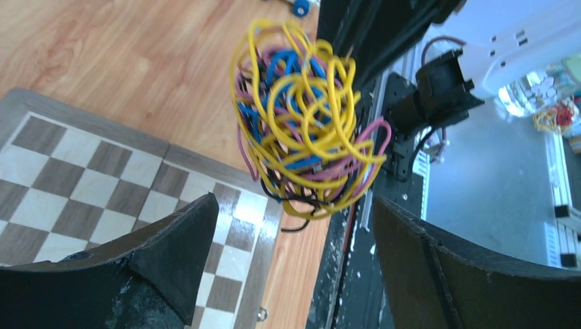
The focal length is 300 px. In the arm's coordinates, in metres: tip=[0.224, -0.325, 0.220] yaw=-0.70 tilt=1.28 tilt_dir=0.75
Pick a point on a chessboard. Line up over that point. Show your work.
Chessboard: pixel (95, 178)
Going straight down, the gripper lands at: (293, 201)
Offset right in the picture: about -0.126 m
Offset up in the picture: about 0.051 m
Picture right, in the arm's axes = (cos(yaw), sin(yaw)) = (cos(-0.70), sin(-0.70)) = (0.765, -0.644)
Picture up, in the arm's axes = (-sin(yaw), cos(yaw)) = (0.644, 0.765)
Move = offset right * picture right + offset up * picture up = -0.126 * (0.765, -0.644) + 0.051 * (0.644, 0.765) = (-0.064, 0.120) m
Target = tip + move = (0.224, -0.325) + (-0.064, 0.120) = (0.160, -0.205) m
Length of the move = sqrt((-0.064)^2 + 0.120^2) = 0.136 m
Lined up before moving (within 0.02 m)? 0.136 >= 0.02, so no
